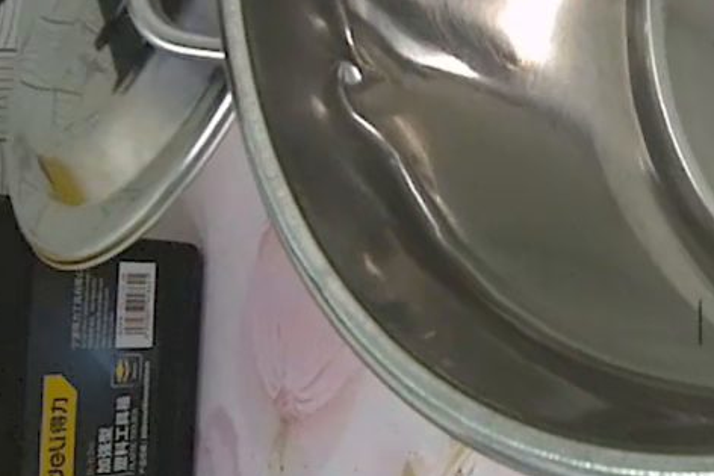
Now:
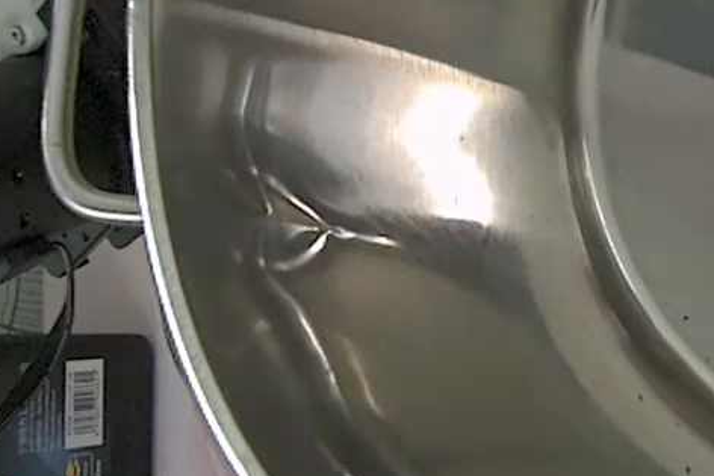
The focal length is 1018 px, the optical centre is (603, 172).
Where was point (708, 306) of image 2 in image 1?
out of view
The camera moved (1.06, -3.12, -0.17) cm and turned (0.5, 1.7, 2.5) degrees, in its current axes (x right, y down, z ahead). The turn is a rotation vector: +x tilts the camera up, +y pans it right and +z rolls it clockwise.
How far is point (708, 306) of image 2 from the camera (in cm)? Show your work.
Same point in image 1: out of view, so can't triangulate
Estimated depth ≈ 33.6 cm
